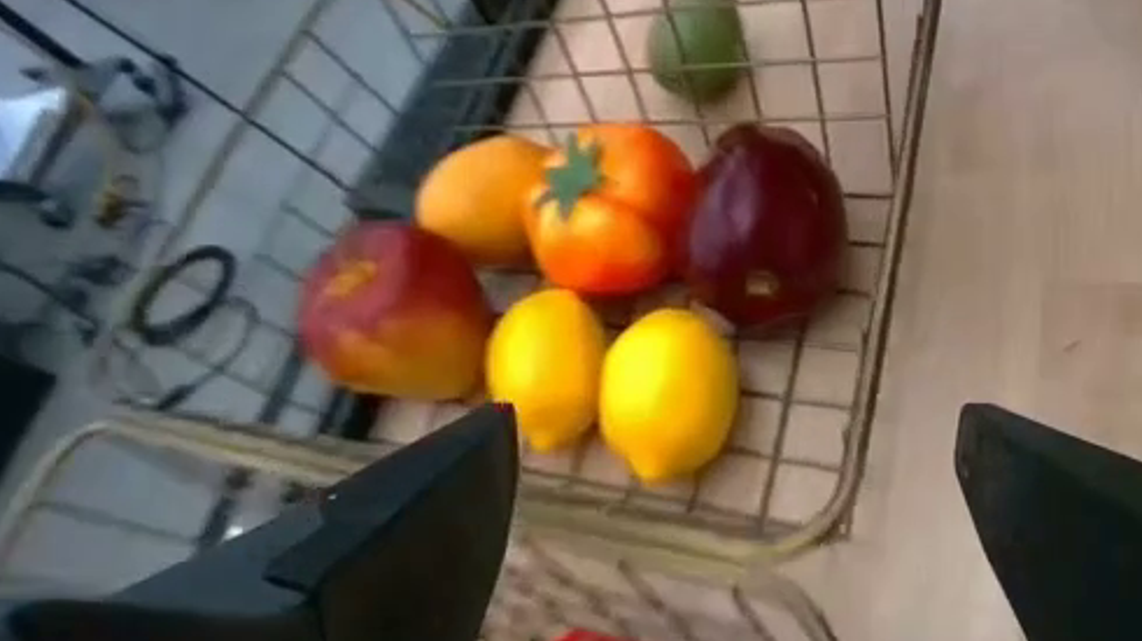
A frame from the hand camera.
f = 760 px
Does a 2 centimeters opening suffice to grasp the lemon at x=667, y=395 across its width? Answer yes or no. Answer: no
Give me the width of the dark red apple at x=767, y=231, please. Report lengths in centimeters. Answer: 5.9 centimeters wide.
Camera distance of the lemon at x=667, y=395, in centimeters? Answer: 27.4 centimeters or so.
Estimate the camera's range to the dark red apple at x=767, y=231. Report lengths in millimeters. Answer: Roughly 280 millimeters from the viewpoint.
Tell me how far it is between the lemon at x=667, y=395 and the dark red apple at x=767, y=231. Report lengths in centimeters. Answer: About 7.0 centimeters, straight-line.
